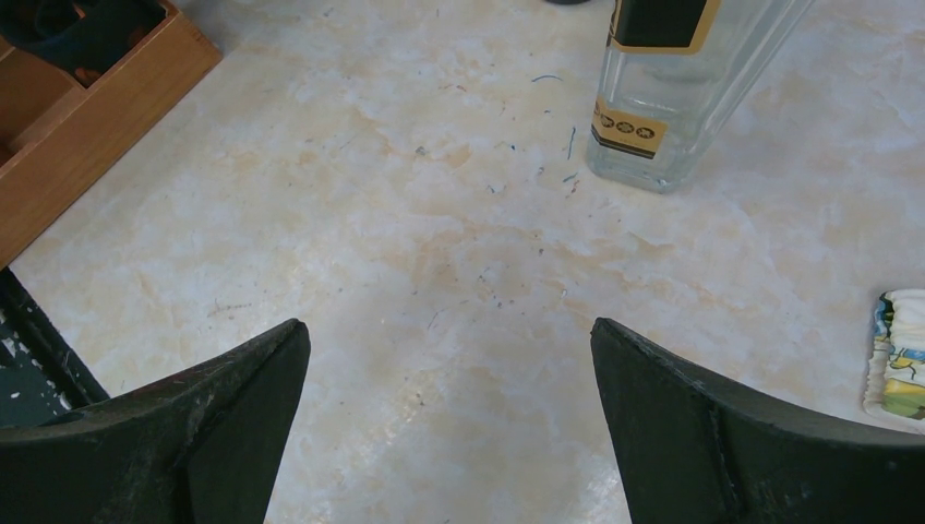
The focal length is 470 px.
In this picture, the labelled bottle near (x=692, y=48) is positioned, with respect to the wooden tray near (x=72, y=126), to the right.
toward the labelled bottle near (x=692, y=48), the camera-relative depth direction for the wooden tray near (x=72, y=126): closer
